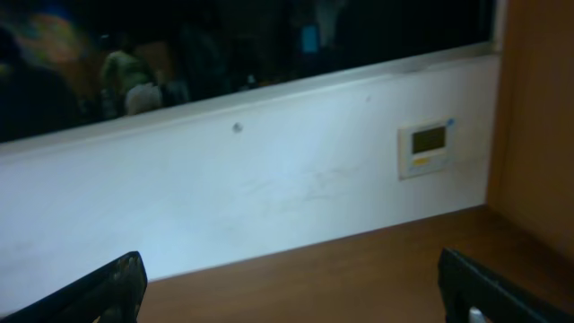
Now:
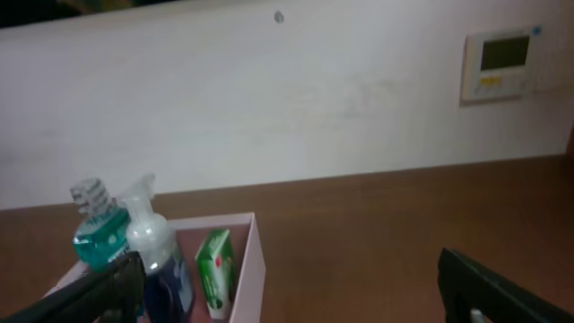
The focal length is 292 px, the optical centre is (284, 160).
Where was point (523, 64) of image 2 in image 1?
[443, 146]
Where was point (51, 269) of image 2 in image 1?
out of view
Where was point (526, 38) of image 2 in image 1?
[443, 127]
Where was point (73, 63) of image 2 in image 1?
[39, 182]
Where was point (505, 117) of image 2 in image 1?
[435, 185]
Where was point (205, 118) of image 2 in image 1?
[178, 215]
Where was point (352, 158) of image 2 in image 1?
[315, 230]
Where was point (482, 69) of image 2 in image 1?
[414, 153]
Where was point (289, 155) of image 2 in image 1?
[259, 235]
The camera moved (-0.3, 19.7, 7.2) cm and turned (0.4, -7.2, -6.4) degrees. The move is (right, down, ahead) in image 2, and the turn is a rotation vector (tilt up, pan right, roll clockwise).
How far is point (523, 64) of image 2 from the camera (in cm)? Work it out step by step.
Same point in image 1: (443, 146)
Lens distortion: small
Without the rotation = (443, 146) rotated by (-0.4, 7.2, 6.4) degrees = (495, 168)
Disparity in y = 168 − 64 = 104 px
Pixels from centre = 168 − 160 = 8 px
Depth = (focal length × move down − pixels from centre × move ahead) / disparity = (292 × 19.7 − 8 × 7.2) / 104 = (5752.4 − 57.6) / 104 = 5694.8 / 104 = 54.8 cm
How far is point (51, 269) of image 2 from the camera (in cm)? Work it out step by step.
Same point in image 1: out of view, so can't triangulate
Depth ≈ 46.5 cm
